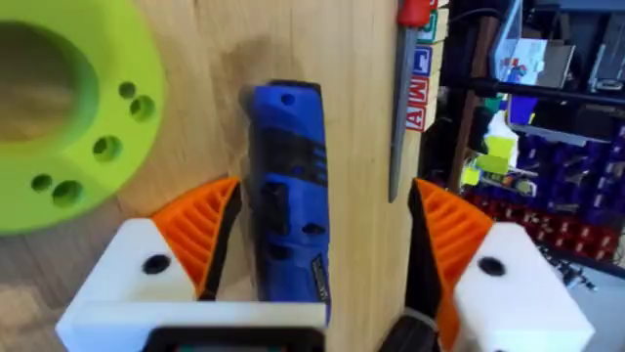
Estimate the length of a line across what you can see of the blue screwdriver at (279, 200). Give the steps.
Real size ≈ 4.9 cm
Edge pixels: (249, 202), (327, 199)
Apparent size = √((327 - 249)² + (202 - 199)²) = 78 px
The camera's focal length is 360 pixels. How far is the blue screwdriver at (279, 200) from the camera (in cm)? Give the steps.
Distance from the camera = focal length · real size / apparent size = 360 · 4.9 / 78 = 22.6 cm
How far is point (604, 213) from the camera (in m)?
3.291
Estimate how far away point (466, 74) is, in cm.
119.7
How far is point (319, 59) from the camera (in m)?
0.248
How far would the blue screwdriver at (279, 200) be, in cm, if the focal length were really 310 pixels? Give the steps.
Distance from the camera = focal length · real size / apparent size = 310 · 4.9 / 78 = 19.5 cm
